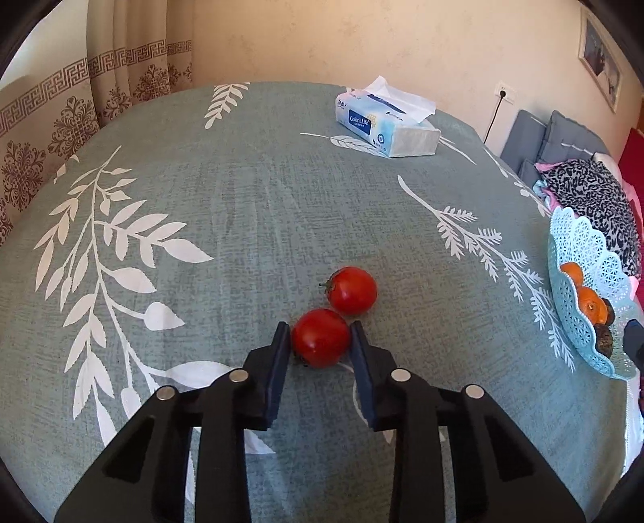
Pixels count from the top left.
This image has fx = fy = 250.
Operator: Is it a mistake to try to cover the red tomato seen at [320, 334] with a cloth cut exactly to the outline of the tissue box seen at [374, 118]?
Robot: No
Operator: Should the robot plan a narrower path for the tissue box seen at [374, 118] than for the red tomato seen at [320, 334]?
Robot: No
